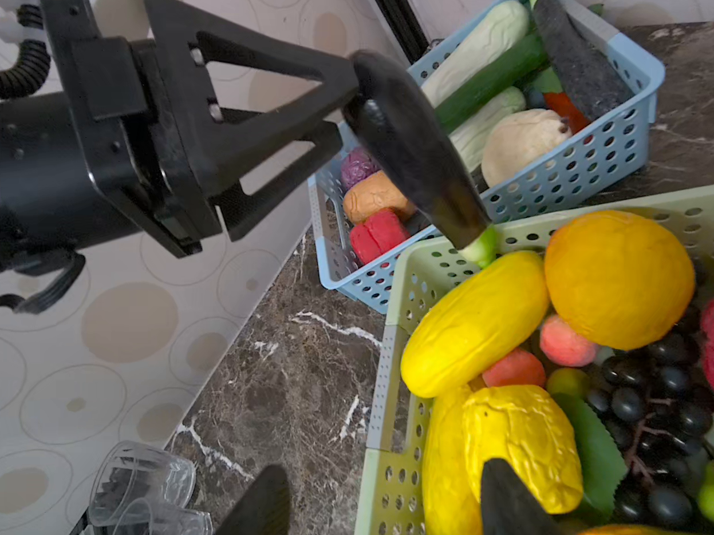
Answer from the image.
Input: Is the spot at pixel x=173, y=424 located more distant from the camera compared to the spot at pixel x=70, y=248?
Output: Yes
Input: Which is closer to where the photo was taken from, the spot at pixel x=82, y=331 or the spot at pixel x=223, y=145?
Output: The spot at pixel x=223, y=145
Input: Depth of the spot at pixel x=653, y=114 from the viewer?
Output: 25.8 centimetres
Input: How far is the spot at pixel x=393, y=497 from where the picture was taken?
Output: 25.0 centimetres
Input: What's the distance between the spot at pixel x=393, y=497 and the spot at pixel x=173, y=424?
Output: 45.5 centimetres
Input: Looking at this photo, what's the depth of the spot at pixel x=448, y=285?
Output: 33.3 centimetres
